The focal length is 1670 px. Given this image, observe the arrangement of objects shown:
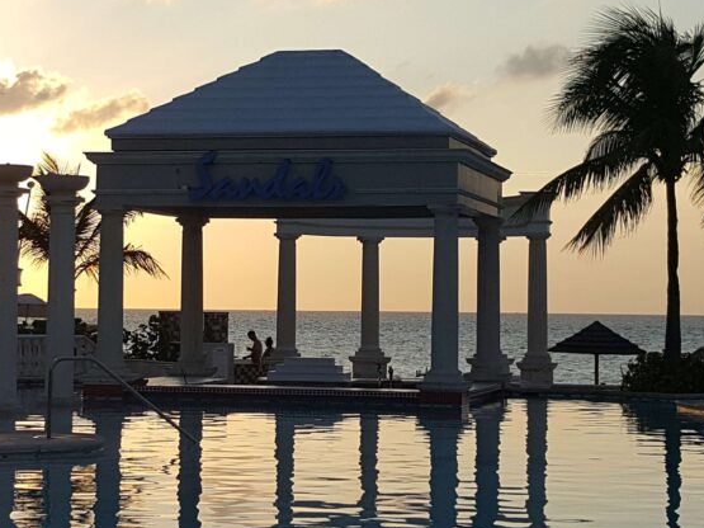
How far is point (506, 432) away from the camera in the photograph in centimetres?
2939

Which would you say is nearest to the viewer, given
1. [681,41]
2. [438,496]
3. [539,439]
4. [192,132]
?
[438,496]

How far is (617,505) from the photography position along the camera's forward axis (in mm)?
18346

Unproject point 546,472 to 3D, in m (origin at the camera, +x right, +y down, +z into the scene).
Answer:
(2.54, 2.73, 21.98)

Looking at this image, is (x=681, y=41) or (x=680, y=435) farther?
(x=681, y=41)

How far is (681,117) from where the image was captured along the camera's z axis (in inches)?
1614

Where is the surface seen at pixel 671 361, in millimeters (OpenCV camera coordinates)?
(7976, 2422, 42031)

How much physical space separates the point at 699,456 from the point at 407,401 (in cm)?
1065

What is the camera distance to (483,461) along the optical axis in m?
23.6

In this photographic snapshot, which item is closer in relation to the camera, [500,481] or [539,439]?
[500,481]

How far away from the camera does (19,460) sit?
22.0 meters

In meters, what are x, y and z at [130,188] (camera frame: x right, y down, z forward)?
(-4.75, -1.62, 35.72)

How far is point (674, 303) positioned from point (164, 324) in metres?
17.1

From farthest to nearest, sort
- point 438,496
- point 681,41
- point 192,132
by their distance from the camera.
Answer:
point 681,41, point 192,132, point 438,496

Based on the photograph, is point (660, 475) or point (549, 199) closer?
point (660, 475)

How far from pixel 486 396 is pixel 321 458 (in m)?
15.5

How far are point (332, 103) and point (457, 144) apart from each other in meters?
2.93

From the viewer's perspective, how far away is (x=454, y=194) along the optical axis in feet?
113

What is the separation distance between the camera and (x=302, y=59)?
125 feet

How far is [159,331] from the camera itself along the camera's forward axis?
52.1m

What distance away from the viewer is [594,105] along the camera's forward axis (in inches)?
1622

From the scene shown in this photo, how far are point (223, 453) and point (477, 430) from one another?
22.6 feet

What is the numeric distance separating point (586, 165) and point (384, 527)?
2596 cm
